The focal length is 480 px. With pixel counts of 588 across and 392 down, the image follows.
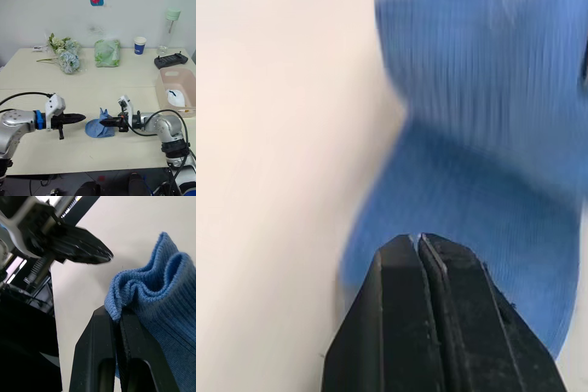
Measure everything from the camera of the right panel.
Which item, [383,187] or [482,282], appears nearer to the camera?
[482,282]

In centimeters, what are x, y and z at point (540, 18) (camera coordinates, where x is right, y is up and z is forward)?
(3.3, 4.0, 10.8)

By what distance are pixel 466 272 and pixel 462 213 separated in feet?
0.313

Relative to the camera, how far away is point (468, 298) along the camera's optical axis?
70 mm

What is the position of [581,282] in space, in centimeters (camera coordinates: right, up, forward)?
(6.7, -3.1, 17.3)

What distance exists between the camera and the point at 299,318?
16.3 centimetres

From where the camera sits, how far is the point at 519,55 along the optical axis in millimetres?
112

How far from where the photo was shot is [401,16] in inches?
4.96

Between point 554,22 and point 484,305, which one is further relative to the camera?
point 554,22

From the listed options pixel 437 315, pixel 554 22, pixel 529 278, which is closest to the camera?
pixel 437 315

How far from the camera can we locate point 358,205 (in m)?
0.187

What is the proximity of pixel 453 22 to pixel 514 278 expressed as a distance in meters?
0.087

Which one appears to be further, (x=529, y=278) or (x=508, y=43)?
(x=529, y=278)

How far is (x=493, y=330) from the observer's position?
65 mm

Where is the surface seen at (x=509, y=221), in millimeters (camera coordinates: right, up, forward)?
(41, -9, 170)

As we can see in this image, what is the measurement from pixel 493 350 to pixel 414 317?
11 millimetres

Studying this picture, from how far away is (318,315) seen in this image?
163 mm

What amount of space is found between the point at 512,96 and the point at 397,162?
78mm

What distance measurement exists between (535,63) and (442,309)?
6.8 centimetres

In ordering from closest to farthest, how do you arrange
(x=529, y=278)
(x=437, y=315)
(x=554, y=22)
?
(x=437, y=315)
(x=554, y=22)
(x=529, y=278)

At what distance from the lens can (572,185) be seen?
123mm

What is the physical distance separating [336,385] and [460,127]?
0.090 m

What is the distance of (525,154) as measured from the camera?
0.126 metres
